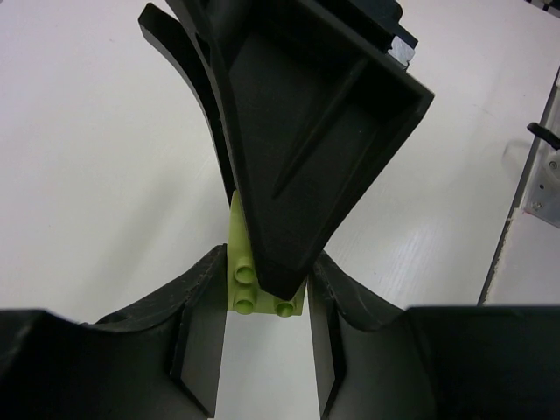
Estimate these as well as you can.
The spot at pixel x=338, y=325 is how far from the spot at pixel x=206, y=20? Answer in cm. Say it as you would aloud.

Eight centimetres

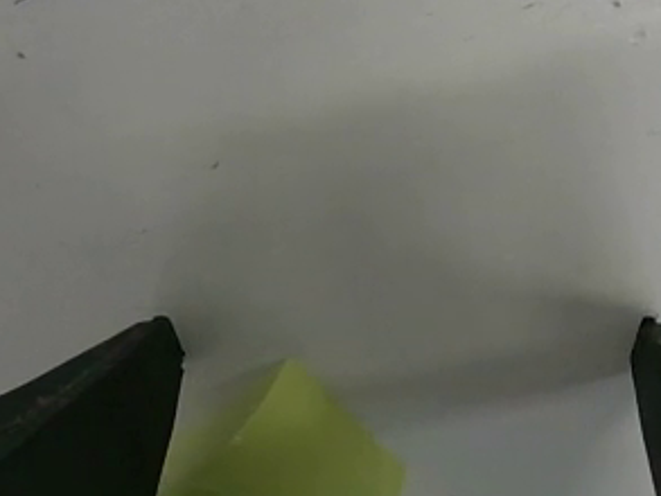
The spot at pixel x=25, y=127 is how far from the spot at pixel x=398, y=461? Answer in cm. Say it as you would aloud.

Eight centimetres

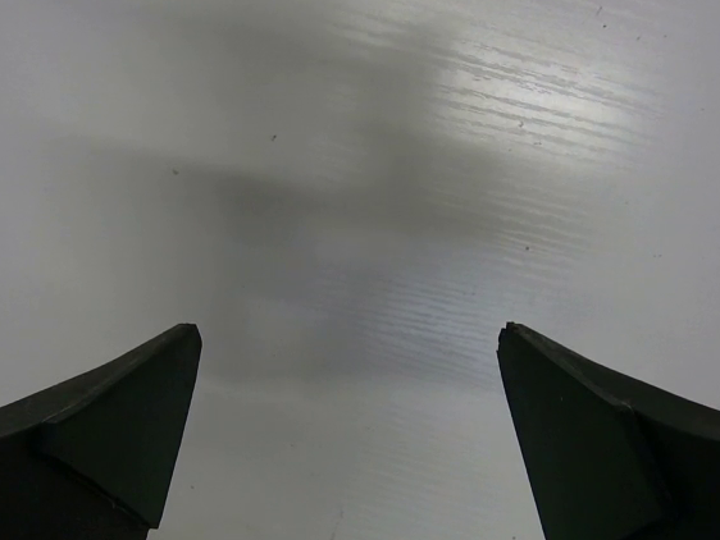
The spot at pixel x=264, y=502 is how far from the spot at pixel x=406, y=508? Answer in cm. Say it as you would aloud.

Seven centimetres

